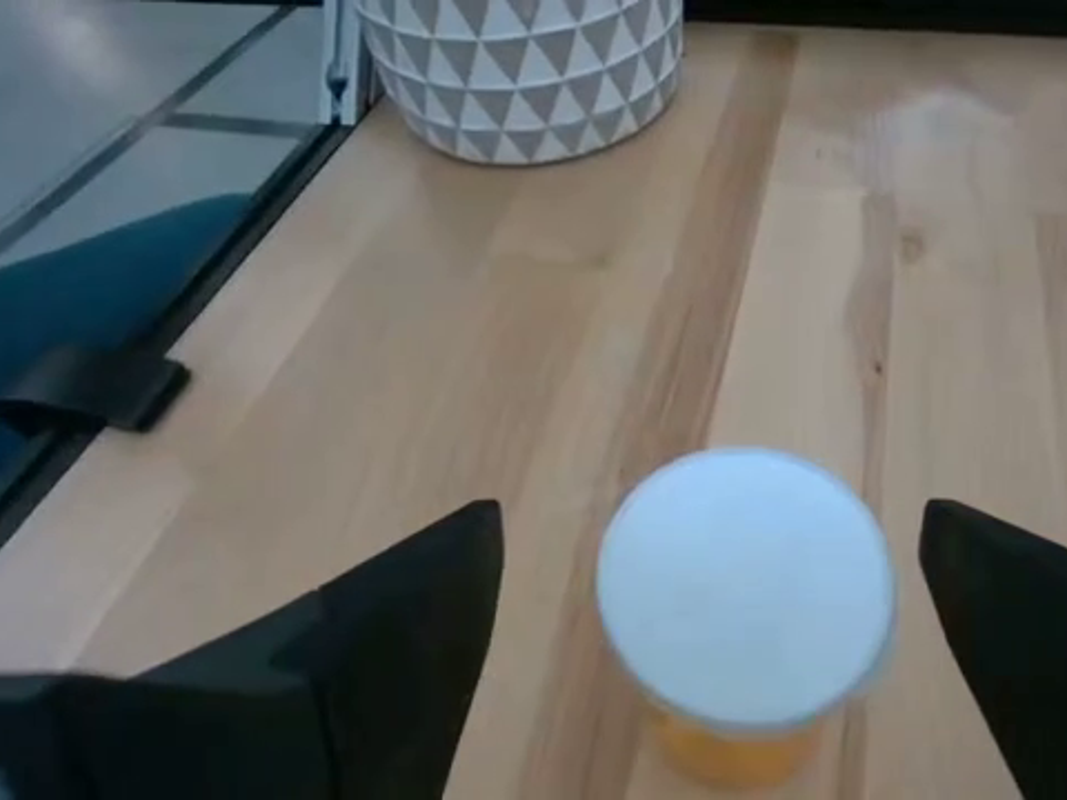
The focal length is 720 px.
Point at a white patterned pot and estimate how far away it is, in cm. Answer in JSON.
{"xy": [527, 81], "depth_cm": 25.5}
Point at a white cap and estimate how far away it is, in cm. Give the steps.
Pixel: (743, 558)
Endpoints: (599, 591), (892, 591)
Size in pixels = 892 − 599 = 293 px
Actual size ≈ 4.3 cm
Depth = focal length × actual size ÷ size in pixels = 720 × 4.3 ÷ 293 = 10.6 cm
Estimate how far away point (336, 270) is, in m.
0.26
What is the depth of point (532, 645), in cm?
16.9
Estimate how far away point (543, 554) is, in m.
0.18
